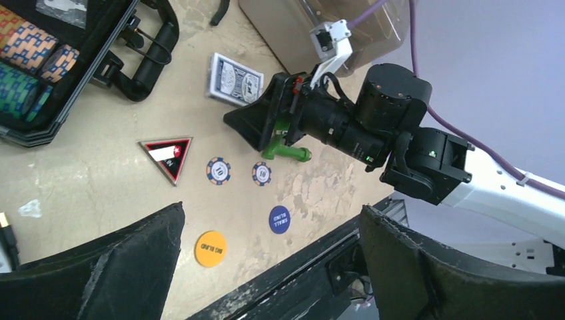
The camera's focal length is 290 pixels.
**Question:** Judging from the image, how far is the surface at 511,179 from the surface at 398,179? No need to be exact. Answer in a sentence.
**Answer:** From the surface at 511,179 to the surface at 398,179 it is 123 millimeters.

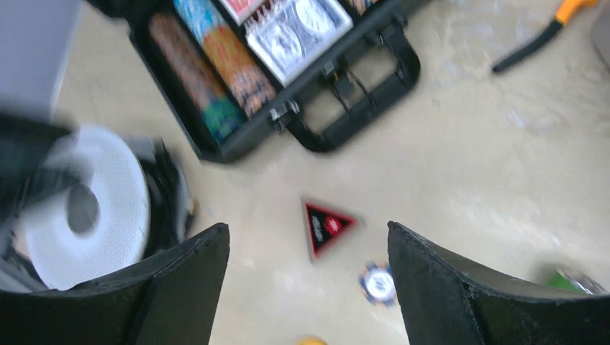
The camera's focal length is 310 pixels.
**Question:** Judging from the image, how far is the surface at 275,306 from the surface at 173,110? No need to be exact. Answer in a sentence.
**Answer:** From the surface at 275,306 to the surface at 173,110 it is 240 millimeters.

